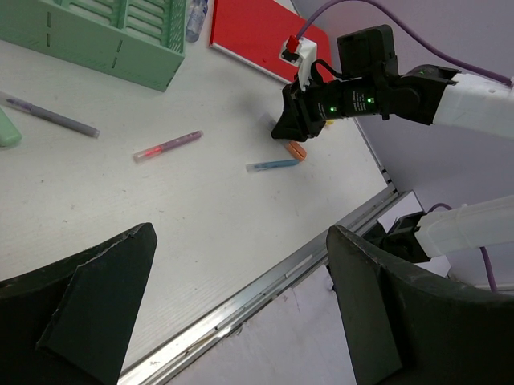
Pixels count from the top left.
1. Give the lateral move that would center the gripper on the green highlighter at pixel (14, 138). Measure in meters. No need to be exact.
0.27 m left.
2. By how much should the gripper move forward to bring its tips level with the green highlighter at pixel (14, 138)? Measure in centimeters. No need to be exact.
Something like 20 cm.
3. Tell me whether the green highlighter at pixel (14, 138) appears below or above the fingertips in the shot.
The green highlighter at pixel (14, 138) appears above the fingertips in the shot.
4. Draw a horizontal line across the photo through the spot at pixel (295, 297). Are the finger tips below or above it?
The finger tips appear above the spot at pixel (295, 297) in the photo.
